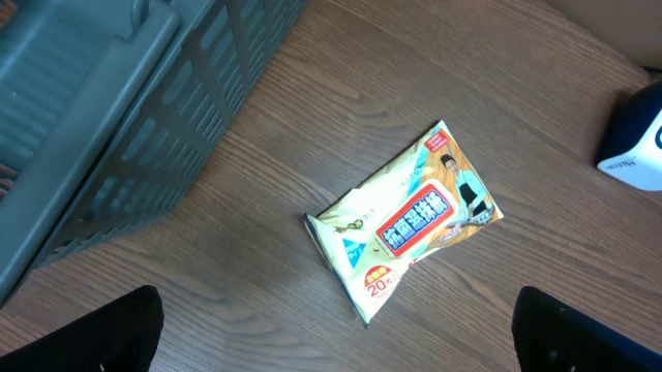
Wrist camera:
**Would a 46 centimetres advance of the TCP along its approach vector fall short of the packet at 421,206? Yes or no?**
No

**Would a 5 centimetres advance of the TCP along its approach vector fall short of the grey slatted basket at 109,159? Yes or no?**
Yes

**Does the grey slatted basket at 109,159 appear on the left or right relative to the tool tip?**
Left

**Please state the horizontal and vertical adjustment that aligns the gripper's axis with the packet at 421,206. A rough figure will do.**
Right 10 centimetres; down 11 centimetres

